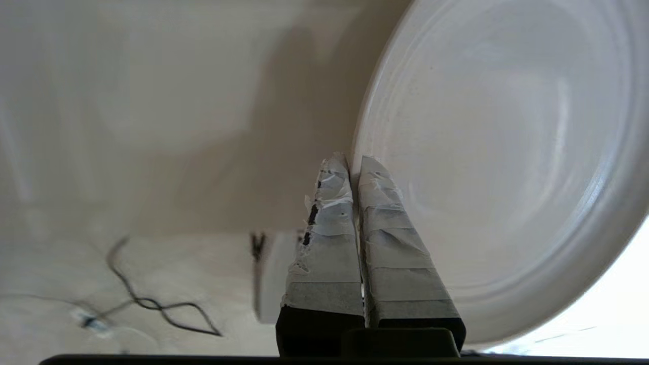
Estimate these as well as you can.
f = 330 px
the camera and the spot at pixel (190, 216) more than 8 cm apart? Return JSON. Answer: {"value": true}
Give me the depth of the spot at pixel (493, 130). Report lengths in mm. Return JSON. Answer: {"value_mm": 174}
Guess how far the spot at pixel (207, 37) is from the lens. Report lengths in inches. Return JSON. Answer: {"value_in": 5.9}
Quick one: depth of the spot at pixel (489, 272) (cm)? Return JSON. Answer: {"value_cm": 19.1}
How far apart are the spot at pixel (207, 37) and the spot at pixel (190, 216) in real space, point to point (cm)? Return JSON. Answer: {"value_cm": 9.3}
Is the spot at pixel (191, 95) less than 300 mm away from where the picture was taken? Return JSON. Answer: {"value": true}
